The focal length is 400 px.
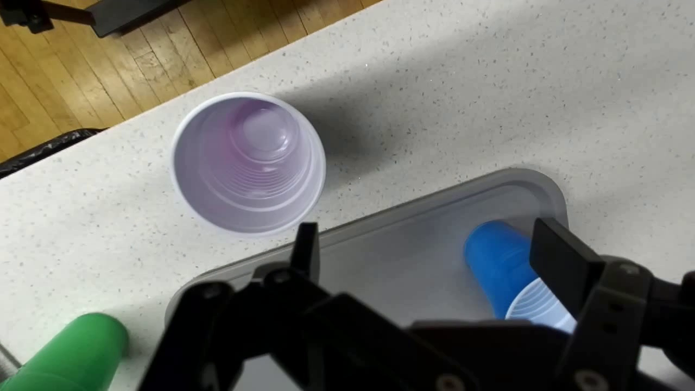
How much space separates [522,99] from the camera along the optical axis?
0.370 meters

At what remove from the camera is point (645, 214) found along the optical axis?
43.0 centimetres

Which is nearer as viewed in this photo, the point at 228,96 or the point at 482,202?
the point at 228,96

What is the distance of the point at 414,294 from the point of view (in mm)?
426

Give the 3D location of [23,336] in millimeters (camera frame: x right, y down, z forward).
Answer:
(-323, 144, 391)

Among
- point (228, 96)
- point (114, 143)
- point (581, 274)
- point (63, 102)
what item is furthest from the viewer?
point (63, 102)

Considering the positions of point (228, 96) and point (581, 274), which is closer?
point (581, 274)

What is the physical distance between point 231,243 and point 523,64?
0.319 meters

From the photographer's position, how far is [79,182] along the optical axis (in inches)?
13.66

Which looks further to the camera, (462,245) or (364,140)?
(462,245)

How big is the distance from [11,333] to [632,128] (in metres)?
0.645

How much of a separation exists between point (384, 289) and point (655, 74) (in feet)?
1.101

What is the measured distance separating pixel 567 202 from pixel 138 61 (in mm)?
1147

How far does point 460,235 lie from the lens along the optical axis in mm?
408

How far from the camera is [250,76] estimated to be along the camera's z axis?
0.334 meters

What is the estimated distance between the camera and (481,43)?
0.348 m

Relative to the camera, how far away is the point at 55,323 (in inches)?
15.37

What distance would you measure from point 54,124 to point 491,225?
1.269 m

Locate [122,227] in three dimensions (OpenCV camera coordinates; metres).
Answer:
(-0.211, 0.034, 0.366)

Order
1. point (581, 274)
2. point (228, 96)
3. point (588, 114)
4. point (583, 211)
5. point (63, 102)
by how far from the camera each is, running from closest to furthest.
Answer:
point (581, 274), point (228, 96), point (588, 114), point (583, 211), point (63, 102)

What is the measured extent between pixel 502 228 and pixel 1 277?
1.560 ft

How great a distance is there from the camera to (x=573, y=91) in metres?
0.373

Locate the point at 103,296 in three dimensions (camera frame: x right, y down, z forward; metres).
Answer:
(-0.241, 0.103, 0.387)
